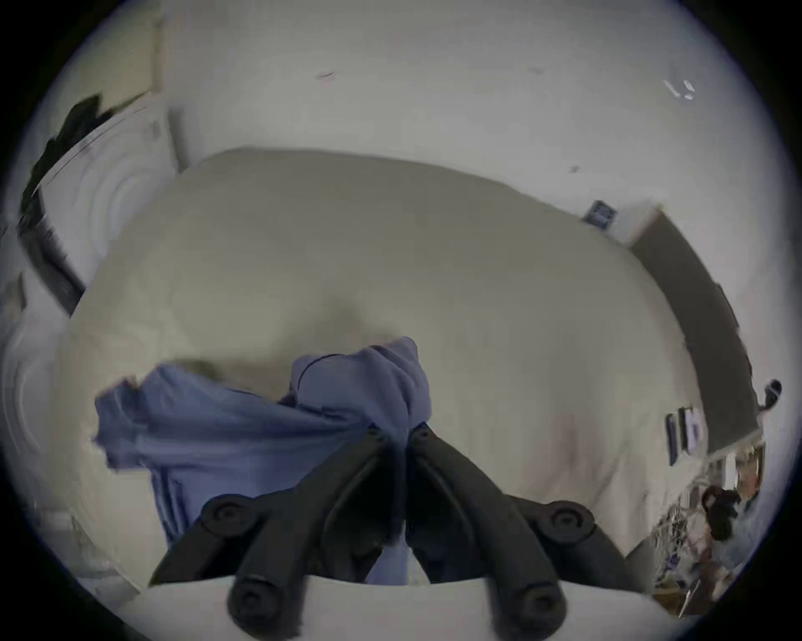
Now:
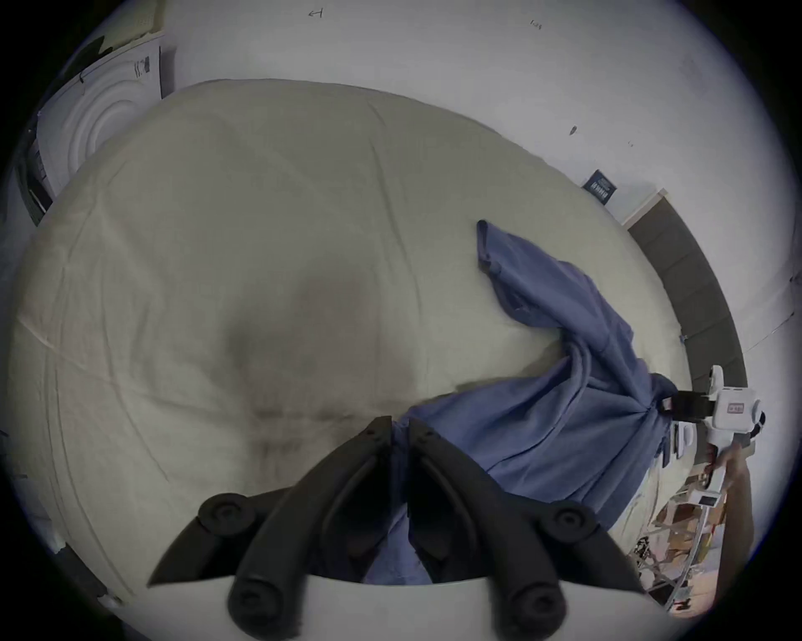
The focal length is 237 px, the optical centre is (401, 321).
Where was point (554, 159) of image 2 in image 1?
[556, 198]
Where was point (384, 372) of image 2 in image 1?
[478, 455]
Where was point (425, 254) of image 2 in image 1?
[487, 371]
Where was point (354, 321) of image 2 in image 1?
[459, 430]
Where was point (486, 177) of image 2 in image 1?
[511, 265]
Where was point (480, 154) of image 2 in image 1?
[501, 233]
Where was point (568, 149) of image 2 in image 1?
[570, 187]
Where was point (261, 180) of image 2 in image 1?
[357, 322]
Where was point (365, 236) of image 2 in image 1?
[450, 368]
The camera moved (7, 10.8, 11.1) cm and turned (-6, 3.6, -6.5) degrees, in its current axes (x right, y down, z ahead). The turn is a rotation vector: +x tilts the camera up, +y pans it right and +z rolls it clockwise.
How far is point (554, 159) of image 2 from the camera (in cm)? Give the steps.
Same point in image 1: (556, 198)
Lens distortion: too large to triangulate
Depth by eye ≈ 66.7 cm
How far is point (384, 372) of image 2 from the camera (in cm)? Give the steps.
Same point in image 1: (478, 455)
Lens distortion: too large to triangulate
Depth by eye ≈ 15.3 cm
